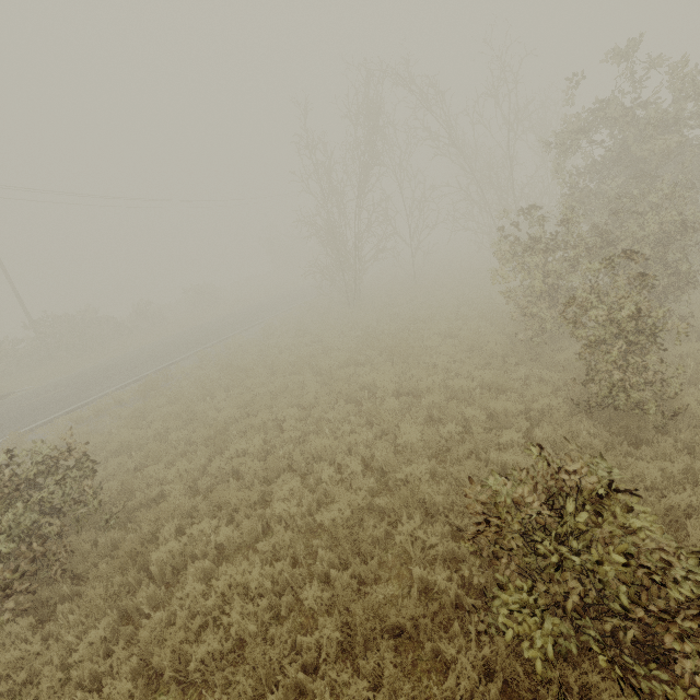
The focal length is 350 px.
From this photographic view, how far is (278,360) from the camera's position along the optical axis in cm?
1470

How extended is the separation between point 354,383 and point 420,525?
5.91 metres

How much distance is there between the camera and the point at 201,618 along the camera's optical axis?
484 cm

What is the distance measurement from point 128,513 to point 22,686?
10.7 feet

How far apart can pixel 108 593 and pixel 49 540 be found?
225cm

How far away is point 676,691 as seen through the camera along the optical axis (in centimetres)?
285

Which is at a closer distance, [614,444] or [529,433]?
[614,444]

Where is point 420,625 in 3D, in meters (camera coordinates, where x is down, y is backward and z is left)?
(3.16, -4.02, -0.81)

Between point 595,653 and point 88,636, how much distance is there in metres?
5.95

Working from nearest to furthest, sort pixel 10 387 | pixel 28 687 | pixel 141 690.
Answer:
pixel 141 690 < pixel 28 687 < pixel 10 387

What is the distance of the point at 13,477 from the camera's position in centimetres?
623

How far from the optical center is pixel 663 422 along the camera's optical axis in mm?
6305

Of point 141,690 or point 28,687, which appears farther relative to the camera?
point 28,687

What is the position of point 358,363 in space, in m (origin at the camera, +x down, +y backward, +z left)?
(0.50, -12.74, -0.30)

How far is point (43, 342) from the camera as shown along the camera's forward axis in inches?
950

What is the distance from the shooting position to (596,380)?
20.7 ft

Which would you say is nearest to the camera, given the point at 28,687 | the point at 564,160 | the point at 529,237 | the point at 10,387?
the point at 28,687

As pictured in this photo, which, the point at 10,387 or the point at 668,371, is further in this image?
the point at 10,387

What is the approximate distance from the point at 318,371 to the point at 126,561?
25.7 feet

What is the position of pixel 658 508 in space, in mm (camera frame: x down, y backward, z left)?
(1988, -4402, -3886)

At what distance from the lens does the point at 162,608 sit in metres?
5.28

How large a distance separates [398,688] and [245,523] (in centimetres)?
328

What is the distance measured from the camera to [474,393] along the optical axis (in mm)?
8742
